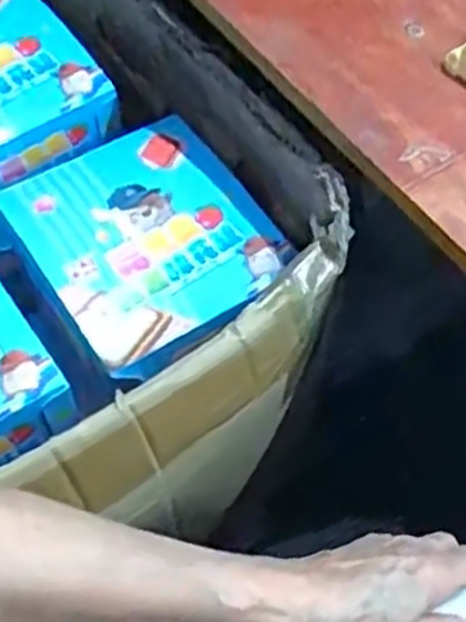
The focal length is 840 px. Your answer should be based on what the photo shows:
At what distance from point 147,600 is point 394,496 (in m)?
0.176

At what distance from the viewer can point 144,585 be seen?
13.28 inches

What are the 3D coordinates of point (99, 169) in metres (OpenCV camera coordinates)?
(-0.090, -0.096, 0.583)

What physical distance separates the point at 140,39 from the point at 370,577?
0.414m

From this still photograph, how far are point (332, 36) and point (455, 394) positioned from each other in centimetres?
23.6

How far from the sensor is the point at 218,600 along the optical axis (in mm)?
346

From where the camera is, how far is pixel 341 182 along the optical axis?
49.0cm

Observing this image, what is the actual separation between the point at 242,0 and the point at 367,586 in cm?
36.5

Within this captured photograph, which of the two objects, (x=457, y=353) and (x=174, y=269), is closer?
(x=457, y=353)

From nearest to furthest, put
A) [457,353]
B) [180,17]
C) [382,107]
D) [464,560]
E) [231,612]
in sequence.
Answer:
[231,612], [464,560], [457,353], [382,107], [180,17]

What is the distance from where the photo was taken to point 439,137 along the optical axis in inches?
18.64

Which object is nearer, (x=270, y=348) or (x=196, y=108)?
(x=270, y=348)

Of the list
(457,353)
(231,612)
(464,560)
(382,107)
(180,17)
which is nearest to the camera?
(231,612)

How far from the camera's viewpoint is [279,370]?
49.8 cm

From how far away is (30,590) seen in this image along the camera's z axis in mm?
323

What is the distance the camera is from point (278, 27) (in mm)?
529

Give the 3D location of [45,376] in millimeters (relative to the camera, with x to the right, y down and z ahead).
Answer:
(-112, 40, 512)

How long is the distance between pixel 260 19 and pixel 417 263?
190mm

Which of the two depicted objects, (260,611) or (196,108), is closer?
(260,611)

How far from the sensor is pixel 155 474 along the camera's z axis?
471mm

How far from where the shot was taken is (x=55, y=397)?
1.680 ft

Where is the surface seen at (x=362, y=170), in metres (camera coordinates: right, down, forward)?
(0.073, -0.079, 0.473)

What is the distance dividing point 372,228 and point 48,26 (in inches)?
12.86
